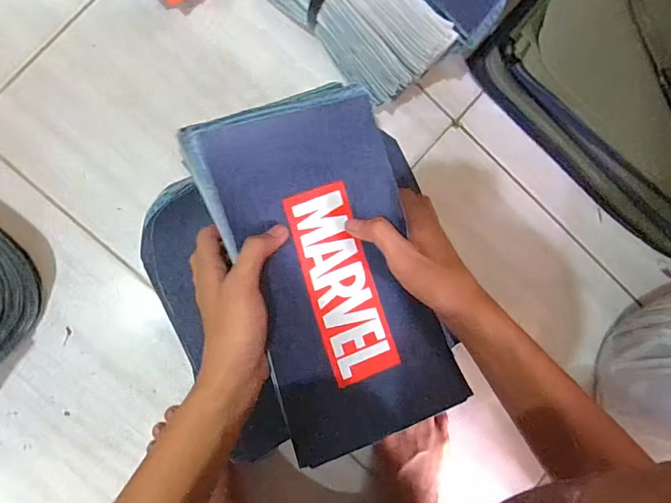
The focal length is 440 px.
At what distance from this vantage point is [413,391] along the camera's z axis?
392mm

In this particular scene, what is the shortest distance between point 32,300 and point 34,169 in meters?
0.144

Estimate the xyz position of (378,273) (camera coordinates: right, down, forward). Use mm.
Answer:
(37, 20, 390)

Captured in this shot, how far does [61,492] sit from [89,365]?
148mm

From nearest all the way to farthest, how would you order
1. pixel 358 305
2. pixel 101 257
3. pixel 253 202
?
pixel 253 202, pixel 358 305, pixel 101 257

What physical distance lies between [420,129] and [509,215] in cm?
15.6

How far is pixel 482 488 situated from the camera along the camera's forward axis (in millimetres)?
536

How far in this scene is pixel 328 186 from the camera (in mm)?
372

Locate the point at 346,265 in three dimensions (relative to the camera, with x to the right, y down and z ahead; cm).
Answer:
(0.9, 1.3, 38.4)

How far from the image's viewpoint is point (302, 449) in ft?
1.210

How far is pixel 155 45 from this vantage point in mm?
502

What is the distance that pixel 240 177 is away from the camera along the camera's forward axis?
1.076 feet

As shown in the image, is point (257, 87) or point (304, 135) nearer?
point (304, 135)

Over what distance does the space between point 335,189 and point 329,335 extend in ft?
0.411

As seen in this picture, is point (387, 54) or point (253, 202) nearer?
point (253, 202)

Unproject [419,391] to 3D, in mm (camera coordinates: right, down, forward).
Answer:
(75, 125, 393)

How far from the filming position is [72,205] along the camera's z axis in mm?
489

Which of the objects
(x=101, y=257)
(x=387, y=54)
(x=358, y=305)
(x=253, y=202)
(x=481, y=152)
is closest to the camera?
(x=253, y=202)

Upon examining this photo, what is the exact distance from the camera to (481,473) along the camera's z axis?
0.540 m

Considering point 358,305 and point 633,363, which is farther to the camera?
point 633,363

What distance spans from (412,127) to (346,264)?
0.251 m

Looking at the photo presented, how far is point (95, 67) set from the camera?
0.492 meters

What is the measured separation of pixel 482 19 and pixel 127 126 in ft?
1.285
